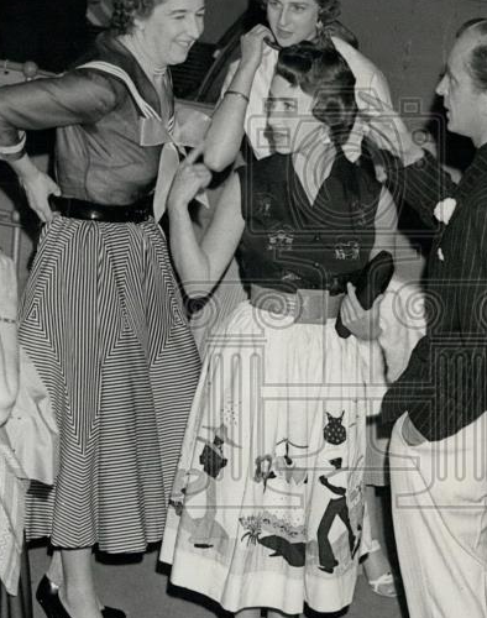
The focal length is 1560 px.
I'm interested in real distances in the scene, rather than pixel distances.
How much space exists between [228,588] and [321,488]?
35cm

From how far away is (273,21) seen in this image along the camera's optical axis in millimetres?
4192

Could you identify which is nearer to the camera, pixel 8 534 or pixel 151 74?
pixel 8 534

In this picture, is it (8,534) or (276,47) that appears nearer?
(8,534)

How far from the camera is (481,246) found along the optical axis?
3.48 metres

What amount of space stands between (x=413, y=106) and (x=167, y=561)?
253 centimetres

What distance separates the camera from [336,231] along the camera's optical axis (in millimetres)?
3857

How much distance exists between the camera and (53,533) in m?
4.16

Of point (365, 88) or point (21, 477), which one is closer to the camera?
point (21, 477)

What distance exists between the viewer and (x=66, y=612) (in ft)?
14.0

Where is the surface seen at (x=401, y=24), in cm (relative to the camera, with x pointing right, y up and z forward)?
(63, 114, 627)

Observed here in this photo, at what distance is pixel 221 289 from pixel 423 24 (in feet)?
6.65

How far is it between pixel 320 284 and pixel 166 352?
0.59 m

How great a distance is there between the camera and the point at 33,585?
4.45 meters

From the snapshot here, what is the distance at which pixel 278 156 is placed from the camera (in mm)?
3845

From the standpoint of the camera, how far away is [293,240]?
12.6ft

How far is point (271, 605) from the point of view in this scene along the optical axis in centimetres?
395

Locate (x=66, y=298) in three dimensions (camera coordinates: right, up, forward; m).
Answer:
(-0.47, 0.03, 4.11)

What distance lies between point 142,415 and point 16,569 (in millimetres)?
872

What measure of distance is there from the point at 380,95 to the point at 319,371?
868 millimetres

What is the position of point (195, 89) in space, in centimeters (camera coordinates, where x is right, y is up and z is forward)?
(-22, 102, 725)
